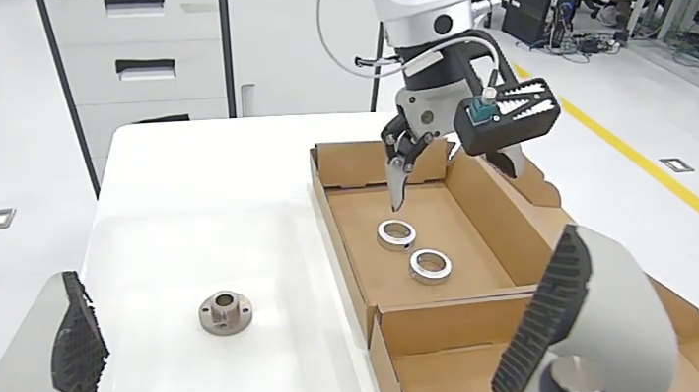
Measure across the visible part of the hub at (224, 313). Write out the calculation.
Physical span ≈ 5.6 cm
Opposite edges: (198, 313), (252, 313)
Span in pixels = 252 - 198 = 54 px
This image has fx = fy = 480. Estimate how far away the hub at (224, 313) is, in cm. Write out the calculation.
Depth = focal length × physical span / span in pixels = 480 × 5.6 / 54 = 49.8 cm
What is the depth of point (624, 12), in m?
3.986
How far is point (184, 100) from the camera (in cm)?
113.6
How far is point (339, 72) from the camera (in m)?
1.170
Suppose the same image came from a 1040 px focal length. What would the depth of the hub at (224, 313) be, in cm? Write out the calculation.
Depth = focal length × physical span / span in pixels = 1040 × 5.6 / 54 = 107.9 cm
